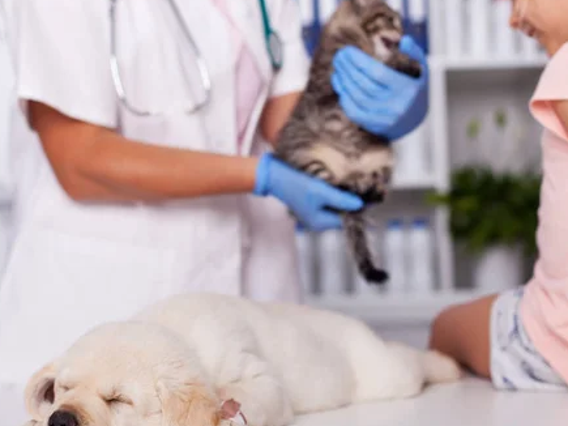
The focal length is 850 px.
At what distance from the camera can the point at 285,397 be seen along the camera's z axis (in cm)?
86

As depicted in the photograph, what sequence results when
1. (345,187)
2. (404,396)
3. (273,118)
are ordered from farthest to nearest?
(273,118)
(345,187)
(404,396)

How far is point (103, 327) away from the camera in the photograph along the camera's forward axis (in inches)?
32.3

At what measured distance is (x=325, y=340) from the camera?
101cm

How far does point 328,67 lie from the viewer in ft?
4.03

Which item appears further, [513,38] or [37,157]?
[513,38]

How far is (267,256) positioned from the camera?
4.63 ft

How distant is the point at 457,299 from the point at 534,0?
130 centimetres

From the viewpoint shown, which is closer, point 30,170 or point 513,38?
point 30,170

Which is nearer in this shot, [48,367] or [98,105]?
[48,367]

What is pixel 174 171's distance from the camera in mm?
1161

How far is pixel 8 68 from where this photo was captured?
2.62 meters

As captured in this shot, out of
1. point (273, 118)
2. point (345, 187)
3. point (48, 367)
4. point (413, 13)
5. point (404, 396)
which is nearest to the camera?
point (48, 367)

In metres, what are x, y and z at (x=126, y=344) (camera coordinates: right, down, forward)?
(-0.14, 0.12, 0.77)

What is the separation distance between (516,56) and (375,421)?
1.81 m

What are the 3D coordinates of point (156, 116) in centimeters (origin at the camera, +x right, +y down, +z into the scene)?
(-19, -14, 126)

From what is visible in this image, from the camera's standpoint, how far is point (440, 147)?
245cm

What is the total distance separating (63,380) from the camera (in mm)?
762

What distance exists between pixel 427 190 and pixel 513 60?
1.56 ft

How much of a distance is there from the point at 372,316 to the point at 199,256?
1.15 metres

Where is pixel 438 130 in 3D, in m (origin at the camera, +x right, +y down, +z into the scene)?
(0.44, -0.24, 2.45)

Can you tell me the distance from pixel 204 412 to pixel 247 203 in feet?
2.28

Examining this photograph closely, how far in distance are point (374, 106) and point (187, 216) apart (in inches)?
12.6
